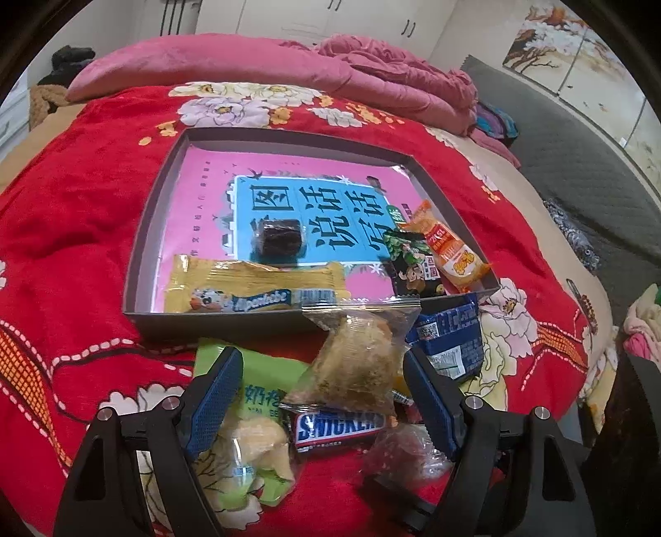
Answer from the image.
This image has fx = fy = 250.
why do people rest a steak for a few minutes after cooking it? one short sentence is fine resting helps the meat hold on to its juices when you cut it.
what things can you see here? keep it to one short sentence there's a shallow box, several packaged snacks, a red floral bedspread, a pink blanket, white cabinets and a black gripper.
Depth of the shallow grey cardboard tray near (141,256) from the viewer? Report lengths in m. Digits only. 0.132
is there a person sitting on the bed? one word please no
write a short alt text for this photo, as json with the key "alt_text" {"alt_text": "a robot gripper over packaged snacks in and around a shallow grey box on a red floral bedspread"}
